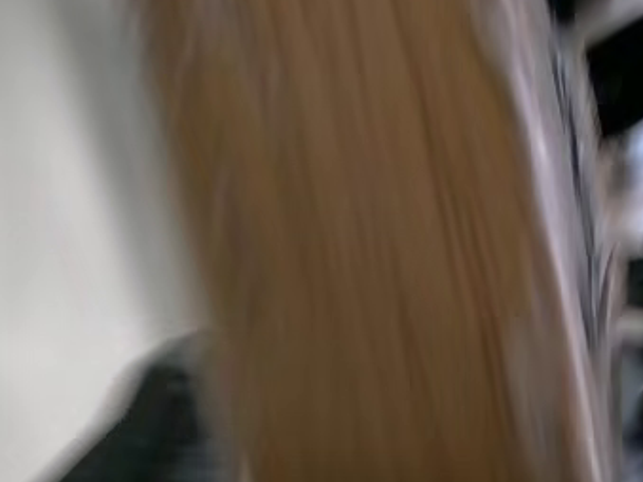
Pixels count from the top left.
Need depth of the point at (499, 475) from the camera. Answer in a sentence.

The estimated depth of the point at (499, 475) from the camera is 6.0 cm.

Estimate the true distance between the point at (463, 232) and the point at (499, 475). Answer in a sentence.

The distance separating the point at (463, 232) and the point at (499, 475) is roughly 2.0 cm.

Are the camera and the point at (209, 57) separated by more than 10 cm? (Y/N)

N

How far back from the lens is the point at (448, 150)? Answer in a sentence.

The point at (448, 150) appears at a camera distance of 6.1 cm.

How far off is the point at (368, 441) from whoever took this picture? Answer in a sentence.

In camera coordinates, the point at (368, 441) has a depth of 6.4 cm.

how far away is the point at (368, 441) from the point at (496, 243)
Answer in a sentence.

The distance from the point at (496, 243) to the point at (368, 441) is 2.0 cm.

What's the spatial distance between the point at (448, 150) and the point at (410, 245)? Answer in a sentence.

A string stretched from the point at (448, 150) to the point at (410, 245) would measure 0.8 cm.

How much distance separates the camera from the point at (463, 232)? Answer in a sentence.

In camera coordinates, the point at (463, 232) has a depth of 6.0 cm.

